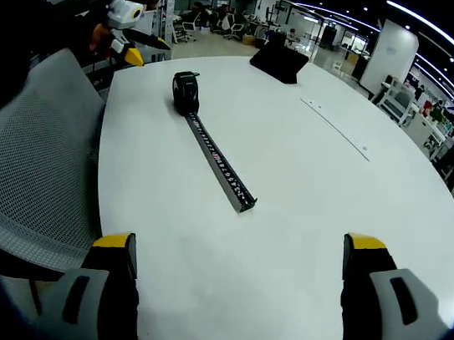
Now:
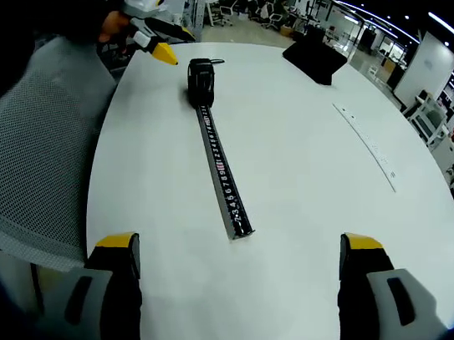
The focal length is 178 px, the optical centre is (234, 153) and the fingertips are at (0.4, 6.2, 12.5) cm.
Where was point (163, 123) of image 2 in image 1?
[158, 130]
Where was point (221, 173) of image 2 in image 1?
[219, 163]
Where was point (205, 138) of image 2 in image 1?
[198, 138]
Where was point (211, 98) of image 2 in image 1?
[196, 106]
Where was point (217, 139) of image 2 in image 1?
[209, 137]
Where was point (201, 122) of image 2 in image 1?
[191, 125]
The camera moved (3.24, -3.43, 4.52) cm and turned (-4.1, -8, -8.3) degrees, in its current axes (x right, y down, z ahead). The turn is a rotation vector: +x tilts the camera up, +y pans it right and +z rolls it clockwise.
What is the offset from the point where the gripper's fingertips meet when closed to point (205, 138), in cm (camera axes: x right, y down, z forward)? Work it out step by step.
In image 1: (198, 138)
Lens distortion: small
Corrected for the turn = (198, 138) rotated by (4.1, 8, 8.3) degrees = (226, 122)
Disparity in x = 226 − 205 = 21 px
Pixels from centre = 226 − 234 = -8 px
Depth = (focal length × move right − pixels from centre × move ahead) / disparity = (178 × 3.24 − (-8) × 4.52) / 21 = (576.72 − (-36.16)) / 21 = 612.88 / 21 = 29.2 cm
Right of the camera ≈ -4.9 cm
Down from the camera ≈ -2.6 cm
Offset = (right, down, depth) − fingertips = (-4.9, -2.6, 29.2) − (0.4, 6.2, 12.5) = (-5.3, -8.8, 16.7) cm
Between the fingers? no
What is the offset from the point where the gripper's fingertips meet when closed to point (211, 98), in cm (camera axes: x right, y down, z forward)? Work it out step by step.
In image 1: (196, 106)
Lens distortion: small
Corrected for the turn = (196, 106) rotated by (4.1, 8, 8.3) degrees = (229, 90)
Disparity in x = 229 − 211 = 18 px
Pixels from centre = 229 − 234 = -5 px
Depth = (focal length × move right − pixels from centre × move ahead) / disparity = (178 × 3.24 − (-5) × 4.52) / 18 = (576.72 − (-22.6)) / 18 = 599.32 / 18 = 33.3 cm
Right of the camera ≈ -4.6 cm
Down from the camera ≈ -10.7 cm
Offset = (right, down, depth) − fingertips = (-4.6, -10.7, 33.3) − (0.4, 6.2, 12.5) = (-5.0, -16.9, 20.8) cm
Between the fingers? no
